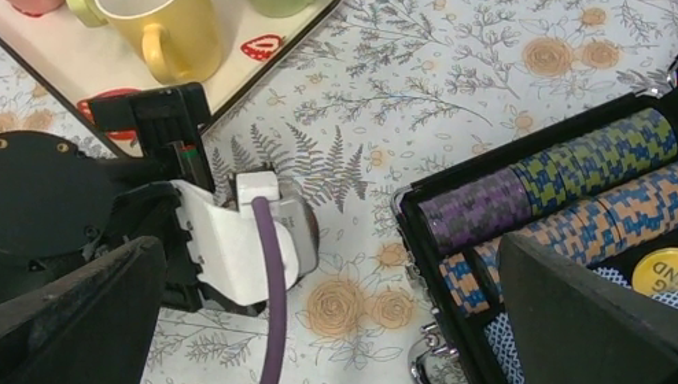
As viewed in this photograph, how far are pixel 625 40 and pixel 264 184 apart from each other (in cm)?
36.0

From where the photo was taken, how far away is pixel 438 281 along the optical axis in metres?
0.377

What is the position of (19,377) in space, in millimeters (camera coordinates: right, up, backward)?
(-45, -26, -82)

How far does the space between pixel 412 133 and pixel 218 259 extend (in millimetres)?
230

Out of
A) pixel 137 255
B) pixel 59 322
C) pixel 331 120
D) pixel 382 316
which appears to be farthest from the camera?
pixel 331 120

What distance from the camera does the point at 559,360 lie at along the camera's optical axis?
11.2 centimetres

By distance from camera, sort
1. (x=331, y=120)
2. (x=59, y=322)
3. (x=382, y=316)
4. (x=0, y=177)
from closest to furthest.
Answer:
(x=59, y=322) < (x=0, y=177) < (x=382, y=316) < (x=331, y=120)

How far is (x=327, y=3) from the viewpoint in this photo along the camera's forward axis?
20.88 inches

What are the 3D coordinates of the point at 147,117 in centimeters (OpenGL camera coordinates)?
(-10.7, 4.2, -32.9)

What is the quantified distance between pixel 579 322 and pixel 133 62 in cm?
52.5

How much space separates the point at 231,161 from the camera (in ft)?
1.605

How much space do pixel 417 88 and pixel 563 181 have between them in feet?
0.500

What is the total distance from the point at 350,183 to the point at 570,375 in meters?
0.361

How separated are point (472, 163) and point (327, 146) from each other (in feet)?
0.408

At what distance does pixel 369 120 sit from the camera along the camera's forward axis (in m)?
0.485

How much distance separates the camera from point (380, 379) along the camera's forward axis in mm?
398

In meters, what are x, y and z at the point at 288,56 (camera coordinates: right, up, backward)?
(-0.045, 0.121, -0.528)

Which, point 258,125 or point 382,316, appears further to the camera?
point 258,125

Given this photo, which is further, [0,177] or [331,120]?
[331,120]

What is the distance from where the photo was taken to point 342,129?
48.5cm

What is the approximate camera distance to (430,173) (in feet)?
1.496

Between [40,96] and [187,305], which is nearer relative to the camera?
[187,305]

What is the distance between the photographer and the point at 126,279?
124 mm
